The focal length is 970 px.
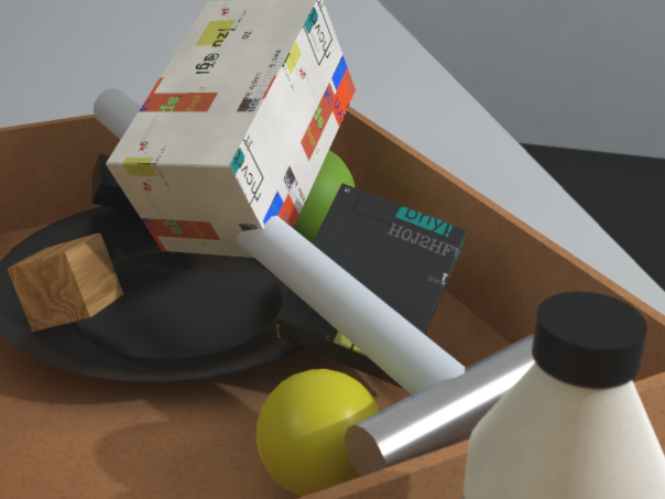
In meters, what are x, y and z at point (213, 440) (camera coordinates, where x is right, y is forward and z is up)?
(-0.058, 0.471, -0.092)

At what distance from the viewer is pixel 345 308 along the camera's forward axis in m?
0.454

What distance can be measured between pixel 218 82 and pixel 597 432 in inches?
12.42

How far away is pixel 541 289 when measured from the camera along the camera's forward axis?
51.2cm

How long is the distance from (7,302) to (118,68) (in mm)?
485

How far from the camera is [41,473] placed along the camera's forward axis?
448 mm

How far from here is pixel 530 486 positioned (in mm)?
272

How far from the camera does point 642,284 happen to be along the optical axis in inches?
24.25

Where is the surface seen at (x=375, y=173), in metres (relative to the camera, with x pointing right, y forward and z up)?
(0.029, 0.650, 0.051)

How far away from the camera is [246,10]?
1.821 ft

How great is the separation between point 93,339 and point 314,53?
0.201 meters

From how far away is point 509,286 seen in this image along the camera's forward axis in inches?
21.18

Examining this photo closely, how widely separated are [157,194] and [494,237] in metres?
0.186

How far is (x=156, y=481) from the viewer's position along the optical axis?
44.4 centimetres

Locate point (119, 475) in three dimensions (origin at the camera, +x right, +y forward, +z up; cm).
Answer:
(-9.8, 44.7, -10.4)

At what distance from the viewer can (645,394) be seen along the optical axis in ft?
1.292
